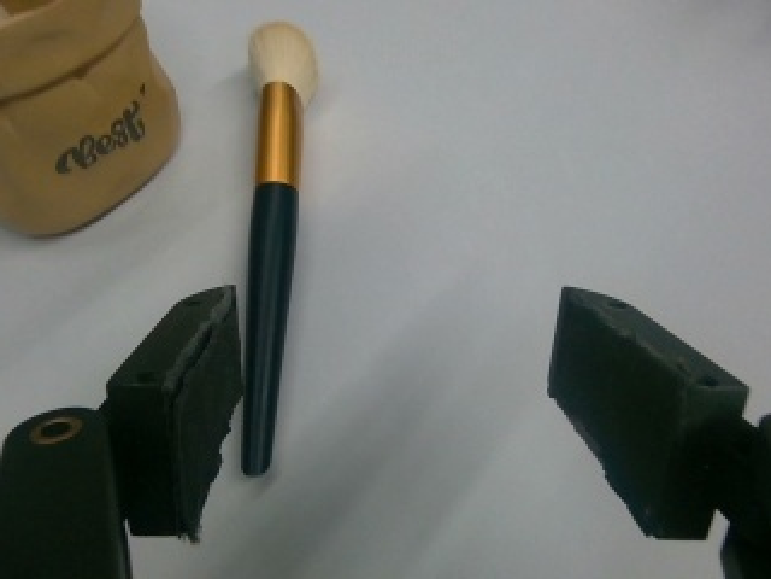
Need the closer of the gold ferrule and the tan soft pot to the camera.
The tan soft pot.
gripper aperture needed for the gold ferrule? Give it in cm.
1.6 cm.
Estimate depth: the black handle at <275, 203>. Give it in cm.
18.6 cm.
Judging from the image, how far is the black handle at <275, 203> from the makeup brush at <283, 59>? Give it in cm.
6.8 cm.
